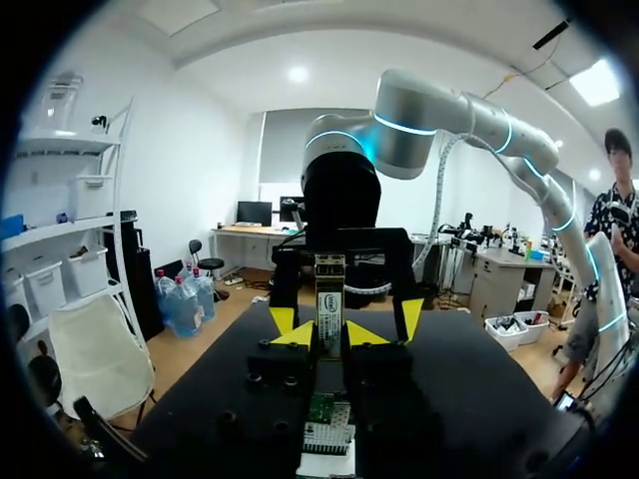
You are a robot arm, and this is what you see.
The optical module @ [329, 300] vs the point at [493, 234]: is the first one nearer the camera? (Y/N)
Y.
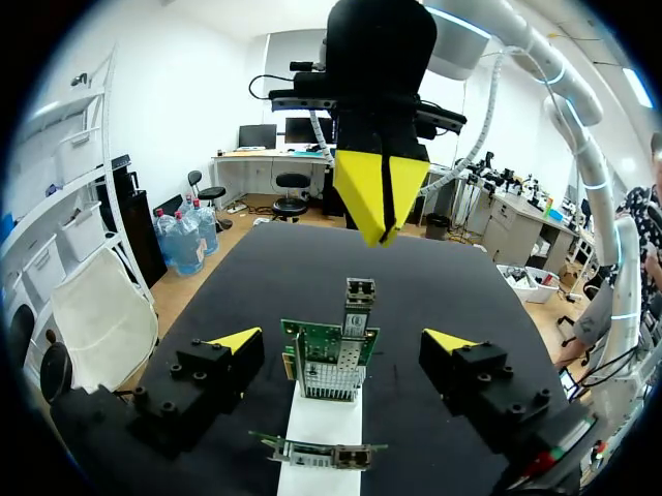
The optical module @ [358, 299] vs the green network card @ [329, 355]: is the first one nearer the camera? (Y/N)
Y.
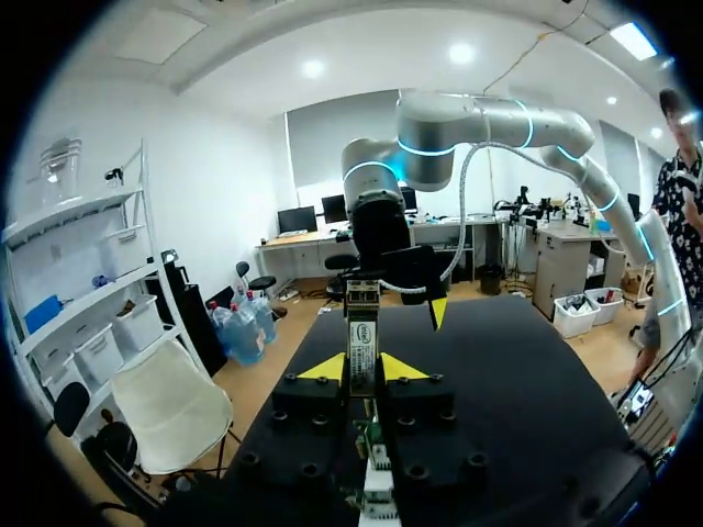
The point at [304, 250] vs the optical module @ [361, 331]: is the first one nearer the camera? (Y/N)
N.
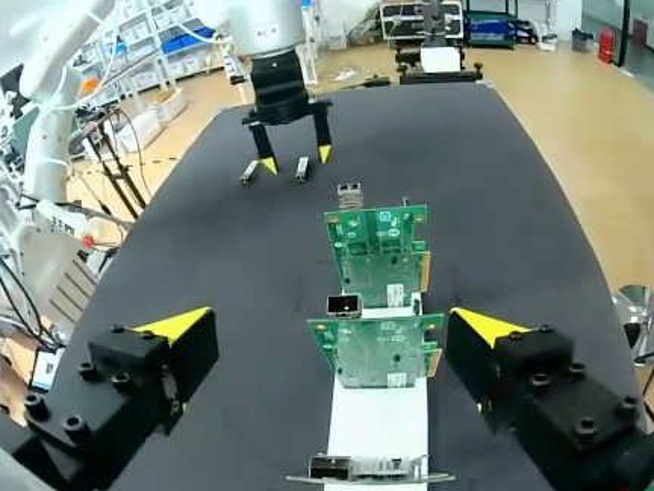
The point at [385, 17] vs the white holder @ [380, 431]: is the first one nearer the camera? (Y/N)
N.
